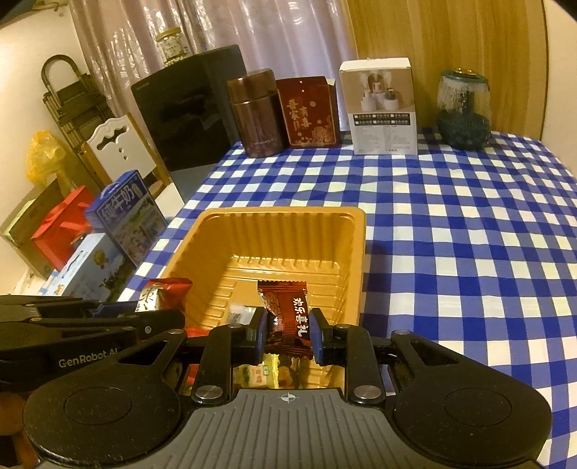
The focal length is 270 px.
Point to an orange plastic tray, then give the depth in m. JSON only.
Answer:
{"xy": [288, 231], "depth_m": 0.333}

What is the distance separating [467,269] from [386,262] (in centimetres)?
10.4

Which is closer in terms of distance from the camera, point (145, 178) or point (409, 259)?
point (409, 259)

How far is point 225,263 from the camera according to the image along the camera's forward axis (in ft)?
1.199

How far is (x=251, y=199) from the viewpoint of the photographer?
477 millimetres

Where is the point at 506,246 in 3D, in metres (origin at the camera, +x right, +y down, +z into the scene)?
(0.294, -0.005, 0.274)

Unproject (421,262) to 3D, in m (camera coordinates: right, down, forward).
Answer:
(0.161, 0.016, 0.299)

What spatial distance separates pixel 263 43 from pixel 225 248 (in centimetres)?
134.6

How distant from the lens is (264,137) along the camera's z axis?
1.849ft

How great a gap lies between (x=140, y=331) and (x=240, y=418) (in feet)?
0.383

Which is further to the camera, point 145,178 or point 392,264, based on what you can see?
point 145,178

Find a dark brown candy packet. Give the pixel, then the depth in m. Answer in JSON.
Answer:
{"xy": [288, 310], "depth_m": 0.142}

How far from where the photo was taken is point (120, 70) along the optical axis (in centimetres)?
131.5

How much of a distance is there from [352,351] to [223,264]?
0.308m

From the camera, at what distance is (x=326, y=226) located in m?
0.314

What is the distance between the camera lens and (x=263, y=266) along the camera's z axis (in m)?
0.353

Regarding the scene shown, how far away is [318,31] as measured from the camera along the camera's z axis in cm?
101.7

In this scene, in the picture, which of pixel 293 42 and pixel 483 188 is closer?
pixel 483 188

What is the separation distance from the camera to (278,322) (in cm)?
13.7
